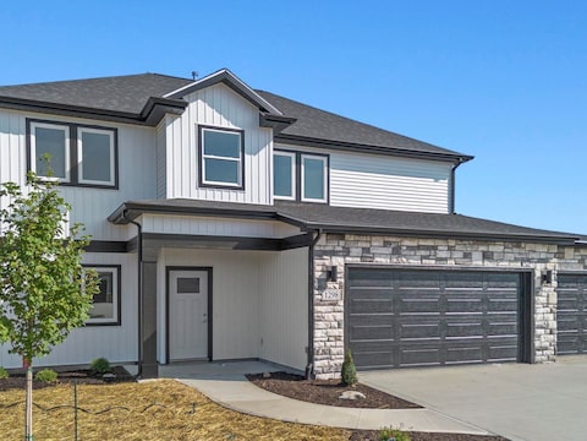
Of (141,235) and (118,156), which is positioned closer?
(141,235)

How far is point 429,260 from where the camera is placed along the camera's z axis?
462 inches

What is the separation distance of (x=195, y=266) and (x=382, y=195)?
245 inches

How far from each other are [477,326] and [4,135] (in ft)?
38.4

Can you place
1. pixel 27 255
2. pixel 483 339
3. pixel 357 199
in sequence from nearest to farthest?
pixel 27 255, pixel 483 339, pixel 357 199

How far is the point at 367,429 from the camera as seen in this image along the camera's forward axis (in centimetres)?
695

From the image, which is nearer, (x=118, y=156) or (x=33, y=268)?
(x=33, y=268)

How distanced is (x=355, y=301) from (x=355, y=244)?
1.23 m

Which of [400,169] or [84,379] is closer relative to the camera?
[84,379]

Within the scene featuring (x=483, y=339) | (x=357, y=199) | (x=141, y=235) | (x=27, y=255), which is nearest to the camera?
(x=27, y=255)

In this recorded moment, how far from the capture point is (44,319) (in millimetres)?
5908

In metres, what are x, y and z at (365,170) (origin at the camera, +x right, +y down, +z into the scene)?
(2.15, -1.49, 15.34)

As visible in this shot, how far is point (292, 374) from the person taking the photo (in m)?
10.7

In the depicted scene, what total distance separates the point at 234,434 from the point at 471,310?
737 centimetres

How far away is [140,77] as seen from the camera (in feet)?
50.8

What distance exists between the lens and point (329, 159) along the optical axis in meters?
14.7

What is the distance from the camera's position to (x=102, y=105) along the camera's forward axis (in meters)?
12.2

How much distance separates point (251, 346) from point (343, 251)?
4.00 metres

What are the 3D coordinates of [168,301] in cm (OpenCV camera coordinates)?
(-305, 198, 1240)

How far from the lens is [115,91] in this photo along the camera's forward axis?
44.8 feet

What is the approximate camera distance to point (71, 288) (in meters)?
6.05

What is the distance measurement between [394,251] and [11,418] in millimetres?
7834

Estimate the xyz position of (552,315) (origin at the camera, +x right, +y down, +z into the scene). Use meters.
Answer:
(6.54, 2.39, 12.91)
